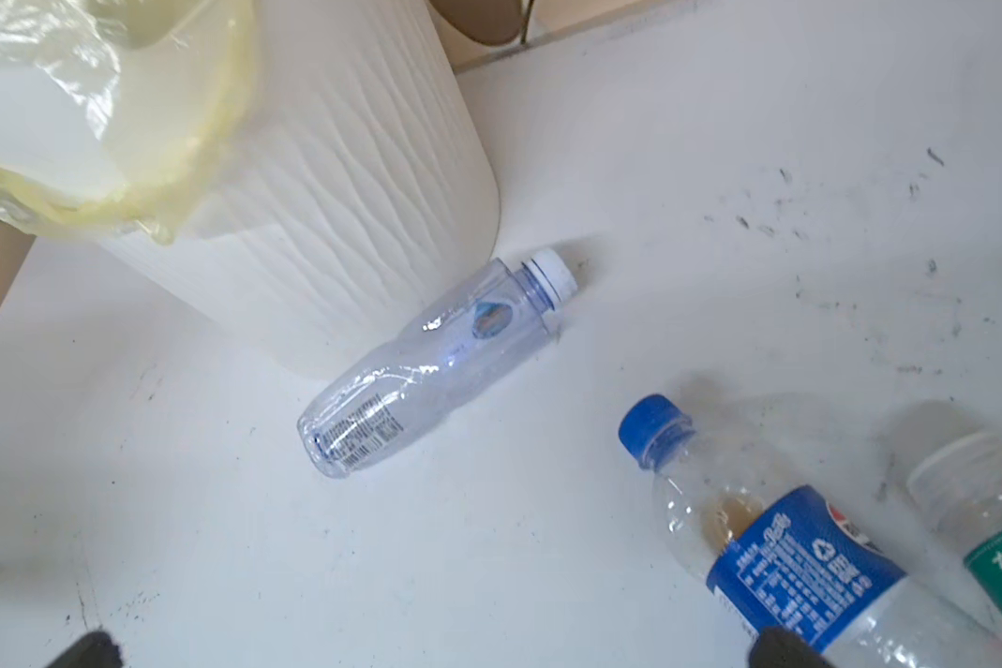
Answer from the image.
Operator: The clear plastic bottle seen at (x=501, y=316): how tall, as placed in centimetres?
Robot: It's 5.6 centimeters tall.
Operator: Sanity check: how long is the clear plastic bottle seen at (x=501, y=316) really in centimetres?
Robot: Estimated 18.1 centimeters.
